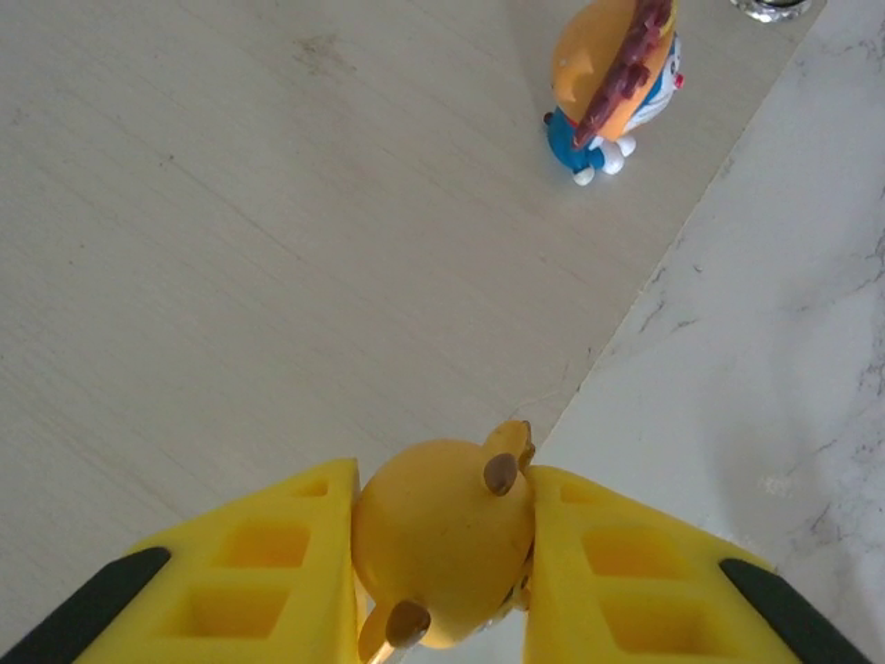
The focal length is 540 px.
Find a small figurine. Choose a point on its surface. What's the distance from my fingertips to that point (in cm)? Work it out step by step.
Where the fingertips would meet: pixel (446, 498), depth ≈ 9.5 cm
Small figurine: pixel (618, 49), depth ≈ 10.8 cm
Ahead = object depth - fingertip depth = 10.8 - 9.5 = 1.3 cm
Right of the fingertips ≈ 3.5 cm
Down from the fingertips ≈ -8.6 cm
Straight-line distance = sqrt(ahead^2 + right^2 + down^2) = sqrt(1.3^2 + 3.5^2 + (-8.6)^2) = 9.4 cm
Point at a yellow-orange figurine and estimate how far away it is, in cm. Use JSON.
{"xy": [459, 526], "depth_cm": 7.1}
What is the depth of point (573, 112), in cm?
12.2
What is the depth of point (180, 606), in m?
0.06
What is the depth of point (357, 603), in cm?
7.8
